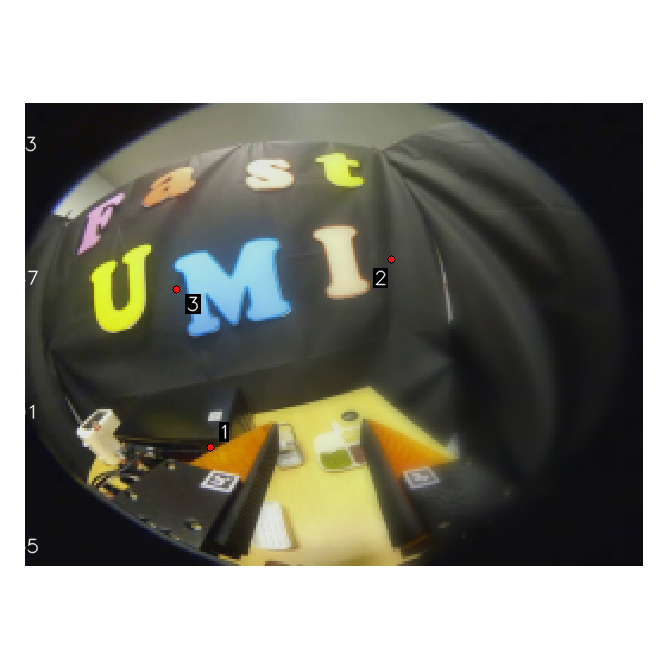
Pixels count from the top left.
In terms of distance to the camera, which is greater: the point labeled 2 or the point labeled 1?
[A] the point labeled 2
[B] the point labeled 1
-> A
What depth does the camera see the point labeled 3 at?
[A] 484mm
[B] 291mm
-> A
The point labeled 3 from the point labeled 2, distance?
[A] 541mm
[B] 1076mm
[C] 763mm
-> C
